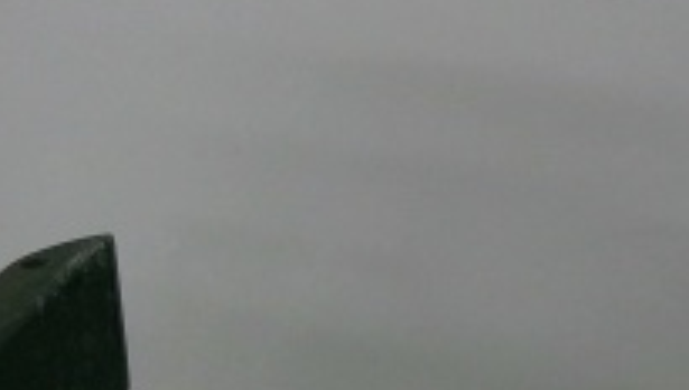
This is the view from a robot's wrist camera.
Measured from the camera, the farther of point [38, 173] and point [525, 290] is point [38, 173].
A string stretched from point [677, 250] to point [38, 173] would measure 12.6 cm.
The Euclidean distance from point [418, 388] to point [525, 15] measures 9.4 cm.
The z-distance from the camera to point [525, 15] is 17.0 cm.
From the lens, point [418, 388] is about 12.1 cm away.
Ranking point [677, 250] and point [206, 48] by depth, the farther comes out as point [206, 48].
